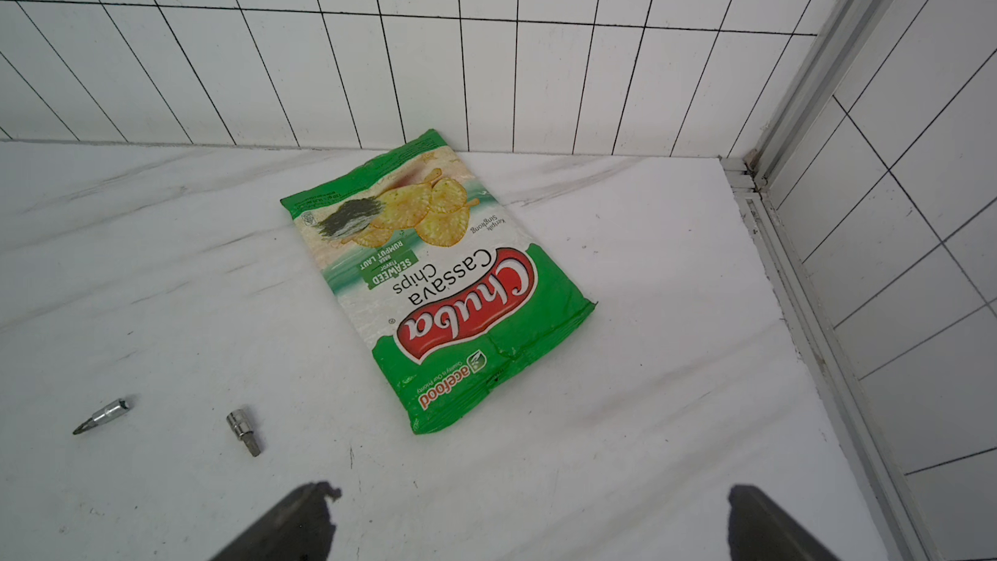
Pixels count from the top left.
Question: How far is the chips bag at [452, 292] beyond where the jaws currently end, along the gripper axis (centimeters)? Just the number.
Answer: 26.4

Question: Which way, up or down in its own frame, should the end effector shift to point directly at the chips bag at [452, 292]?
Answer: down

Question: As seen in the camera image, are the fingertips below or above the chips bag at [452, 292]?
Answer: below

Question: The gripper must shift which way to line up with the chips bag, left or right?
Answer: left

